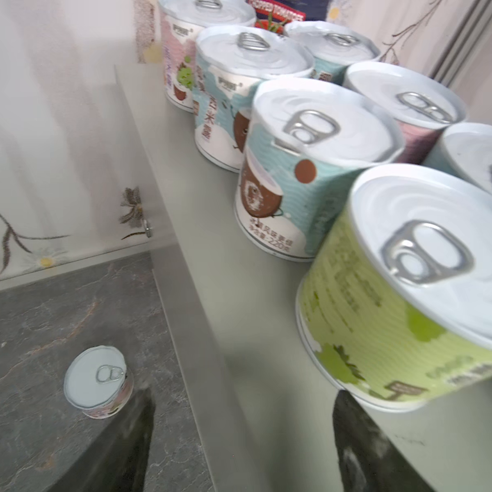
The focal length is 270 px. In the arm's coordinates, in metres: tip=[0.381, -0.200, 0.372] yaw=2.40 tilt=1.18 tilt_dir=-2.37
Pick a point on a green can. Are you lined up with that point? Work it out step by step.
Green can: at (440, 296)
Where the gripper would land if lowered vertically: (234, 412)
Error right in the picture ≈ 0.050 m
Error up in the picture ≈ 0.016 m
Picture right, in the arm's axes = (cos(yaw), sin(yaw)) = (cos(2.40), sin(2.40)) = (-0.737, 0.675)
Picture up, in the arm's axes = (-sin(yaw), cos(yaw)) = (-0.675, -0.737)
Move = error right × picture right + error up × picture up = 0.050 × (-0.737, 0.675) + 0.016 × (-0.675, -0.737) = (-0.048, 0.022) m
Target = tip + move = (0.381, -0.200) + (-0.048, 0.022) = (0.333, -0.178) m
Length of the move = √((-0.048)² + 0.022²) = 0.053 m
Lined up (within 0.02 m)? 0.053 ≥ 0.02, so no
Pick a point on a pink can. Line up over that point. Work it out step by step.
Pink can: at (98, 380)
Where the gripper would land if lowered vertically: (234, 412)
Error right in the picture ≈ -0.143 m
Error up in the picture ≈ 0.086 m
Picture right, in the arm's axes = (cos(yaw), sin(yaw)) = (cos(2.40), sin(2.40)) = (-0.737, 0.675)
Picture up, in the arm's axes = (-sin(yaw), cos(yaw)) = (-0.675, -0.737)
Move = error right × picture right + error up × picture up = -0.143 × (-0.737, 0.675) + 0.086 × (-0.675, -0.737) = (0.047, -0.160) m
Target = tip + move = (0.381, -0.200) + (0.047, -0.160) = (0.428, -0.360) m
Length of the move = √(0.047² + (-0.160)²) = 0.167 m
Lined up already (within 0.02 m)? 0.167 ≥ 0.02, so no
